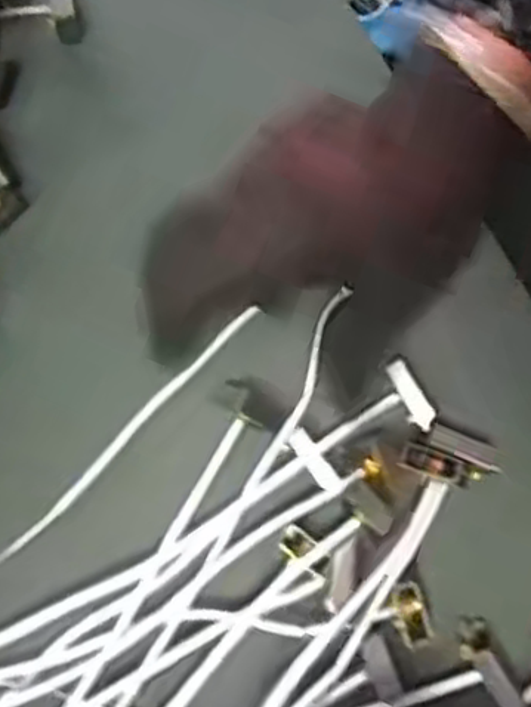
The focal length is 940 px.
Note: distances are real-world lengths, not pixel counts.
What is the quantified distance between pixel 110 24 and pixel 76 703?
33.8cm

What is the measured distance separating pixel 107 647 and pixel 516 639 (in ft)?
1.161

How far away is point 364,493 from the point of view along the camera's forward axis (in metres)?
0.455

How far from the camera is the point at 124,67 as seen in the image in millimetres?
495

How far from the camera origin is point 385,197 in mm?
333

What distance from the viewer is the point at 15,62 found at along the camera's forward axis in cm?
49.7

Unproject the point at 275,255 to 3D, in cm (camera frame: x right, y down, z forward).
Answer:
(0.4, -3.7, 34.2)

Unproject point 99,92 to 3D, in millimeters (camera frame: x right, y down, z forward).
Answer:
(-89, -141, 495)

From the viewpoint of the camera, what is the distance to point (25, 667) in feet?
1.586

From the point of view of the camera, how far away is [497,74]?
0.327 meters

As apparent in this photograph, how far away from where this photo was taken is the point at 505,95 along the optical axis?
327 millimetres

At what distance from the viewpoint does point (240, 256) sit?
0.343m

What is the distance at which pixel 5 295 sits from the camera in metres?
0.501

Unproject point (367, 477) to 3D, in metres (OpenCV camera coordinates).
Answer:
(0.050, 0.056, 0.461)
